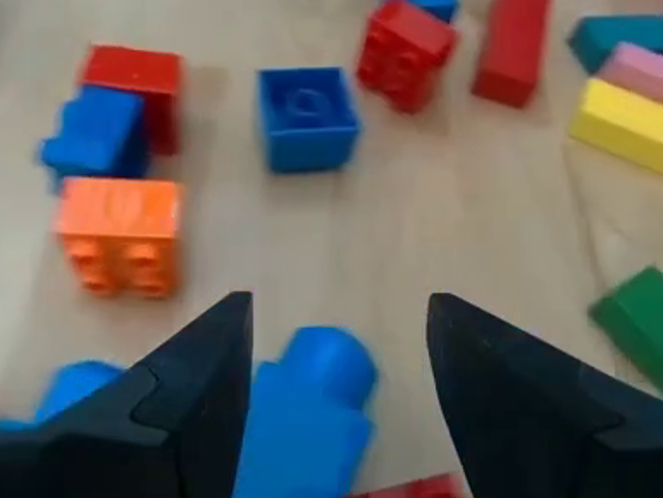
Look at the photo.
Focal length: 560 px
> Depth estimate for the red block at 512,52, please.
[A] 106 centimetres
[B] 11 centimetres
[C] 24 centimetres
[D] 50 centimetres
C
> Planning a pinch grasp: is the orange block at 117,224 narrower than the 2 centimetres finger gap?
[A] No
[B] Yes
A
